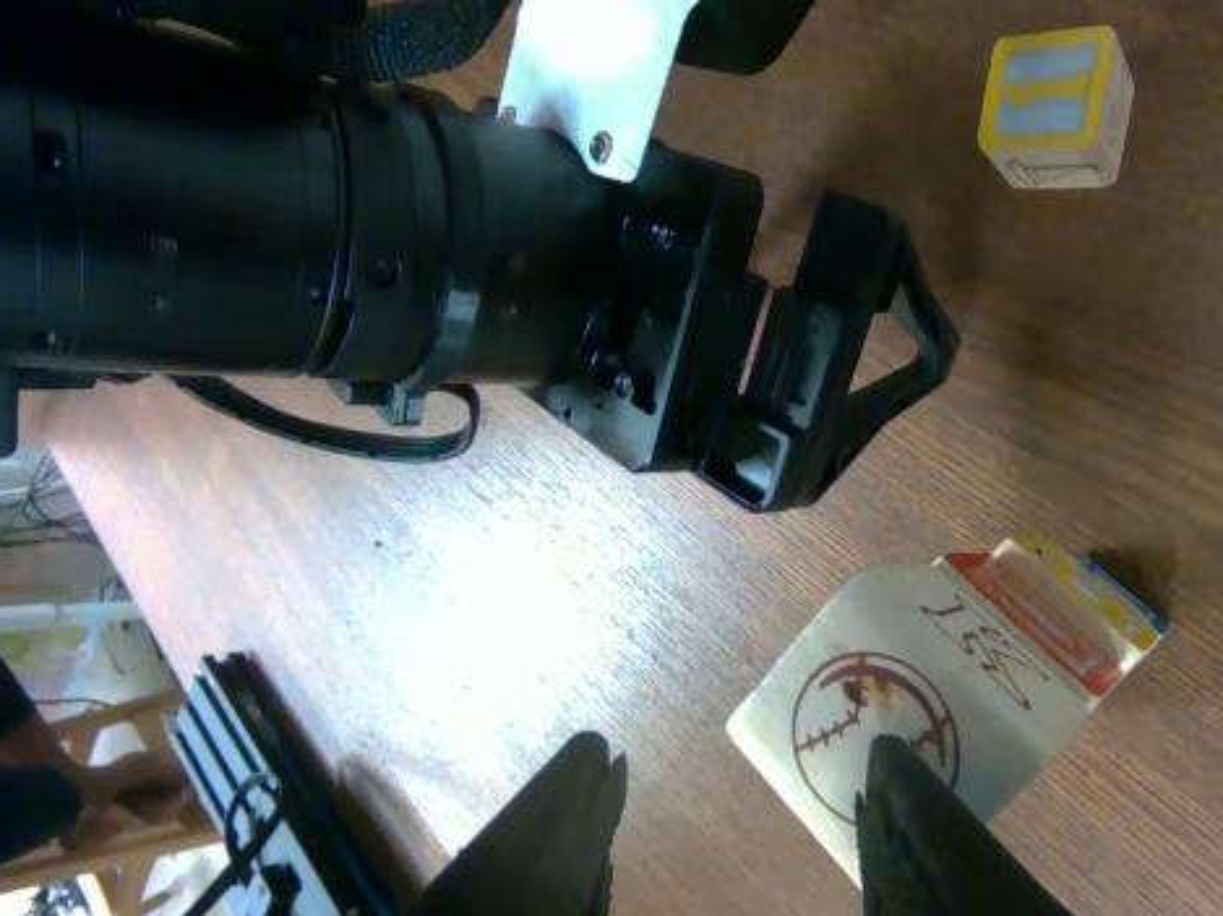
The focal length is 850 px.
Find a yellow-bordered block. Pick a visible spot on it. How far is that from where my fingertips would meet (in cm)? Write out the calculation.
Where the fingertips would meet: at (734, 778), depth ≈ 9.5 cm
Yellow-bordered block: at (1060, 76), depth ≈ 21.2 cm
Forward = object depth - fingertip depth = 21.2 - 9.5 = 11.7 cm
Right of the fingertips ≈ 8.2 cm
Down from the fingertips ≈ -13.3 cm
Straight-line distance = sqrt(forward^2 + right^2 + down^2) = sqrt(11.7^2 + 8.2^2 + (-13.3)^2) = 19.5 cm
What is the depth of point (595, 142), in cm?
17.9
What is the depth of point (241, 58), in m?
0.136
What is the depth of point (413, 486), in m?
0.394
